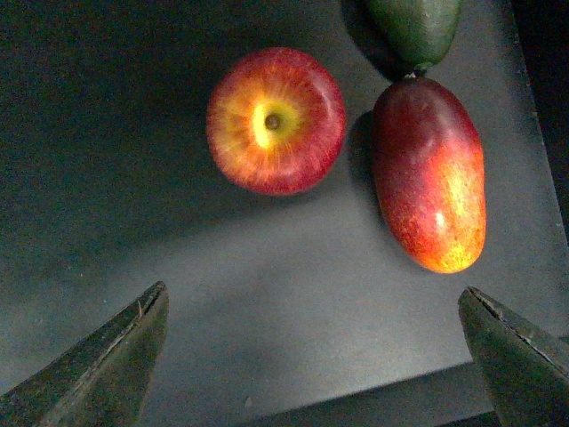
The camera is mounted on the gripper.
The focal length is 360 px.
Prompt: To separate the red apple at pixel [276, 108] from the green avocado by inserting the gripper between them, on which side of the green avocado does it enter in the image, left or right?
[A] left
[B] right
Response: A

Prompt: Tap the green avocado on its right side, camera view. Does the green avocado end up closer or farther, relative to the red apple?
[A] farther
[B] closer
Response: B

